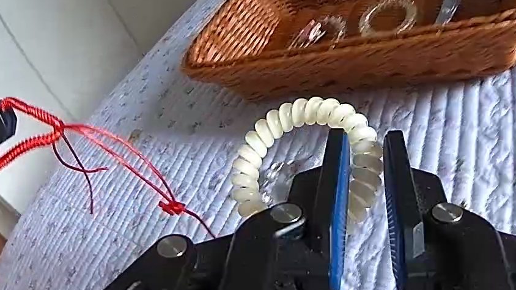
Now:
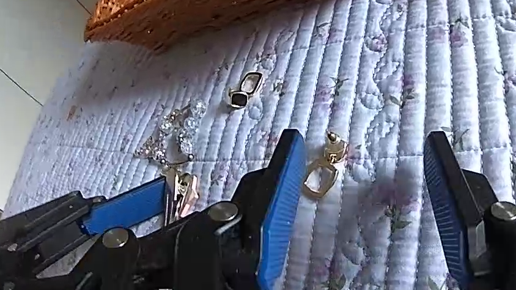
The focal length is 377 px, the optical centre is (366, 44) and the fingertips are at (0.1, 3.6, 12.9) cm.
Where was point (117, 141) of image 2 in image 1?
[204, 178]
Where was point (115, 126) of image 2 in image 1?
[201, 162]
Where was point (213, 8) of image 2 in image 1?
[331, 78]
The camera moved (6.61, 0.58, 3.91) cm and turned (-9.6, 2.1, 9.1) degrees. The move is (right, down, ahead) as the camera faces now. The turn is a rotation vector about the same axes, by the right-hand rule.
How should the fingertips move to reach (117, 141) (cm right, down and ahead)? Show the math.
Same point in image 1: (204, 178)
Lens distortion: too large to triangulate
Depth by eye ≈ 22.9 cm
Right of the camera ≈ -18.5 cm
Down from the camera ≈ 7.3 cm
Offset = (right, down, depth) - fingertips = (-18.5, 7.3, 22.9) - (0.1, 3.6, 12.9) = (-18.6, 3.7, 10.0) cm
Between the fingers? no
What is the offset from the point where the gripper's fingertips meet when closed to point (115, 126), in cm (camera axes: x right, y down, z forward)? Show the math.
Same point in image 1: (201, 162)
Lens distortion: too large to triangulate
Depth by eye ≈ 24.2 cm
Right of the camera ≈ -19.6 cm
Down from the camera ≈ 6.4 cm
Offset = (right, down, depth) - fingertips = (-19.6, 6.4, 24.2) - (0.1, 3.6, 12.9) = (-19.7, 2.8, 11.3) cm
Between the fingers? no
